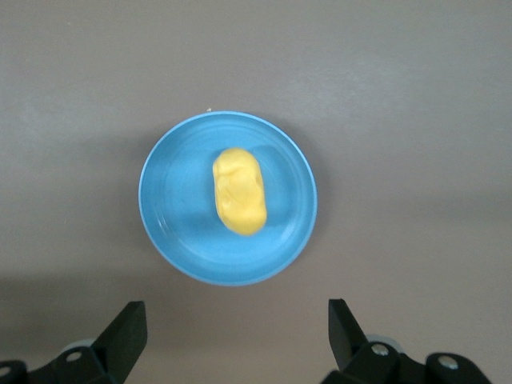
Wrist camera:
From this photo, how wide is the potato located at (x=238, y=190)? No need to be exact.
5 cm
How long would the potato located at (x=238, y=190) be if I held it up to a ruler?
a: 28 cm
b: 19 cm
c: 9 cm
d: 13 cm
c
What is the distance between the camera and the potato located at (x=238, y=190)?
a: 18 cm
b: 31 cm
b
